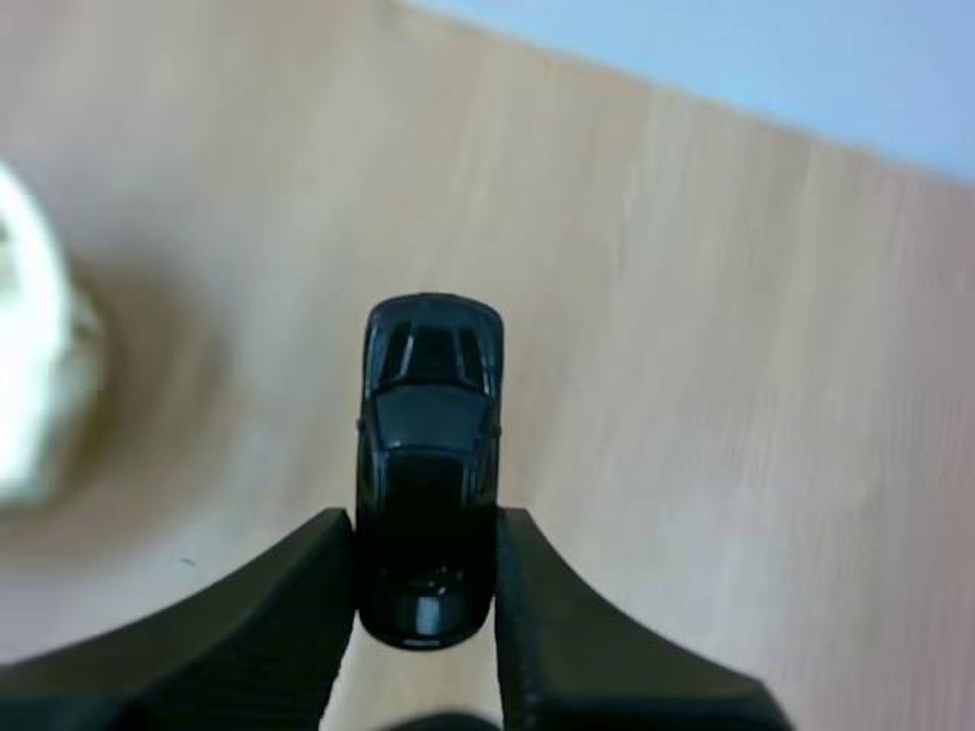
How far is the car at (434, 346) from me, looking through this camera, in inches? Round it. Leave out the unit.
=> 4
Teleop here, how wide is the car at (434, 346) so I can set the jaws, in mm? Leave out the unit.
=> 26
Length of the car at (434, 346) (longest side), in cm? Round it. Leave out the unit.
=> 7
